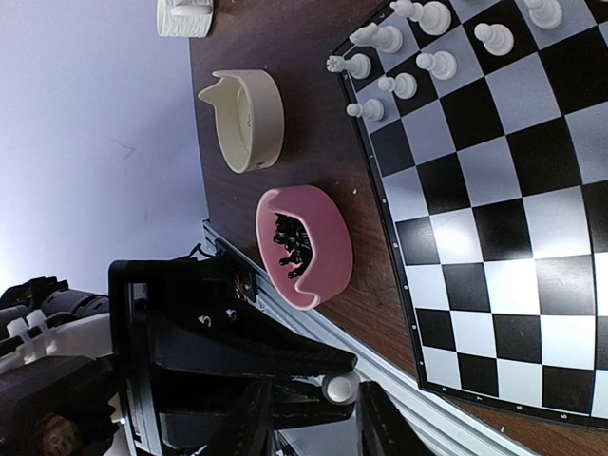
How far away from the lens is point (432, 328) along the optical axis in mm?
205

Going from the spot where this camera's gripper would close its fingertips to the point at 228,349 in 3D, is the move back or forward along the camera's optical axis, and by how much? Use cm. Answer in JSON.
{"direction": "forward", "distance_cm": 1.7}

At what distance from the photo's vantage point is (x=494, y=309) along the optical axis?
0.160 metres

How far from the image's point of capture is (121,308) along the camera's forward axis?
0.121 metres

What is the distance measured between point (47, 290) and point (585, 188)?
332mm

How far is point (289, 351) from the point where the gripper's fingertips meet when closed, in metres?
0.027

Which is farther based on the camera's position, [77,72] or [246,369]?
[77,72]

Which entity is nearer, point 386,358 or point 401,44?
point 401,44

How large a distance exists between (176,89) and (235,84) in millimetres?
377

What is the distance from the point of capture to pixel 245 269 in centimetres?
54.3

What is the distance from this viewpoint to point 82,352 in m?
0.099

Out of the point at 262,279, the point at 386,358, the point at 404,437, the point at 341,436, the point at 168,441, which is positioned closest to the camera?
the point at 404,437

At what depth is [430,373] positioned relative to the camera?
21.4cm

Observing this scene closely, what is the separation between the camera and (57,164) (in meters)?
0.554

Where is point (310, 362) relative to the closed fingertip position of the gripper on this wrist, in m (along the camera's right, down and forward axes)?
(-0.001, -0.004, 0.020)

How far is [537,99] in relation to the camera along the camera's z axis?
0.372ft

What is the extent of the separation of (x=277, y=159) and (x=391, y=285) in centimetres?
20.0

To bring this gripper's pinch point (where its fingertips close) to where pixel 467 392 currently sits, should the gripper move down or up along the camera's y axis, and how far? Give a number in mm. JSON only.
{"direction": "down", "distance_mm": 62}

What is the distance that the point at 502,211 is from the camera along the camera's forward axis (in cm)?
14.5

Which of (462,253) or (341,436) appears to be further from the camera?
(341,436)

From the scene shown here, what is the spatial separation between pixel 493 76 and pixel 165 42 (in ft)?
2.412

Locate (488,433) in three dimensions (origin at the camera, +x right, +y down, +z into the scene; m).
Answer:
(0.141, 0.163, 0.188)

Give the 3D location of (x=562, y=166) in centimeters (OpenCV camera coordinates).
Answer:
(11.4, -2.6, 11.2)

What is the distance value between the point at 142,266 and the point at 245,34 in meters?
0.363

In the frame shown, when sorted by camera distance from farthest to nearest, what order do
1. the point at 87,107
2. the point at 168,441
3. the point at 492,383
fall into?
1. the point at 87,107
2. the point at 492,383
3. the point at 168,441

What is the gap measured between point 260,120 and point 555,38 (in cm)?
27.7

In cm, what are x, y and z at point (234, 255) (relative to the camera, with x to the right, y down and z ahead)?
(-14.1, 5.6, 60.0)
